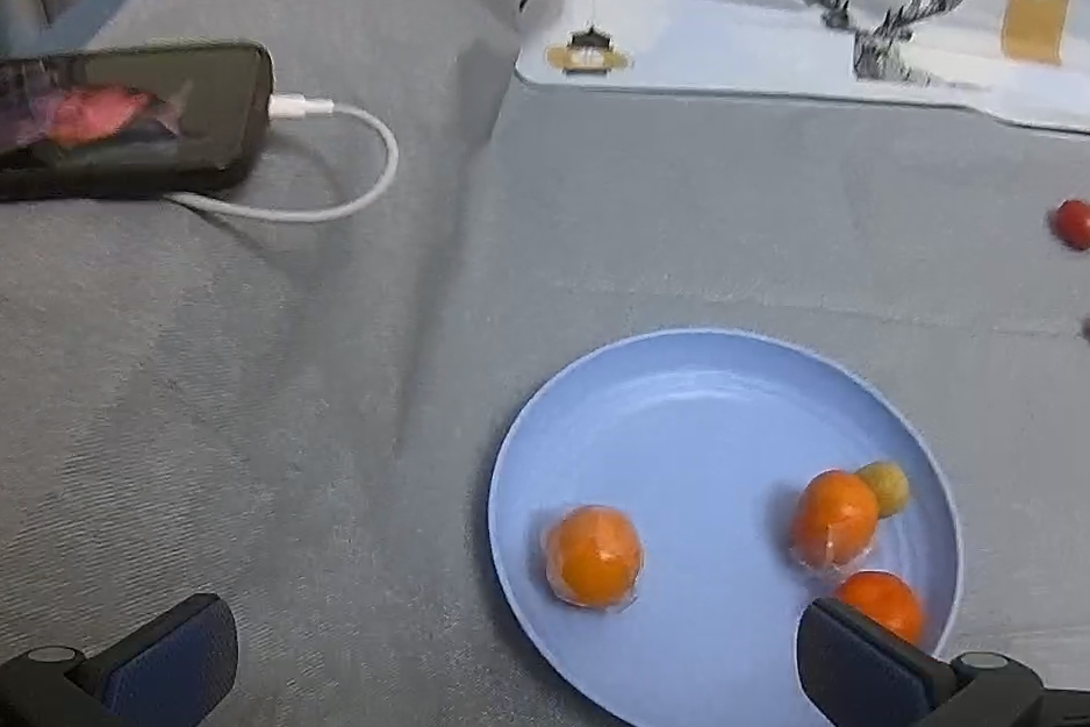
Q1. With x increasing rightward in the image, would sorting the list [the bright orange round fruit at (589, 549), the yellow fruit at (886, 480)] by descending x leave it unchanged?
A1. no

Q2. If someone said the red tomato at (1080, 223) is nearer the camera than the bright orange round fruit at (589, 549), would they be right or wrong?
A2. wrong

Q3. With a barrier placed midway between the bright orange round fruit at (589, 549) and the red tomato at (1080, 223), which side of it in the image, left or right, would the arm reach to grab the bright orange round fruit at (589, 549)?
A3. left

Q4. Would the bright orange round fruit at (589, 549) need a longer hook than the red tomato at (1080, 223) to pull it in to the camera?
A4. no

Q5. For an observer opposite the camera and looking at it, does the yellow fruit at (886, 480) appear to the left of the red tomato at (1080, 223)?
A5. no

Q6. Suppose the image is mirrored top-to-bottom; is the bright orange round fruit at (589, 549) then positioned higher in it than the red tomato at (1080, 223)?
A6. yes

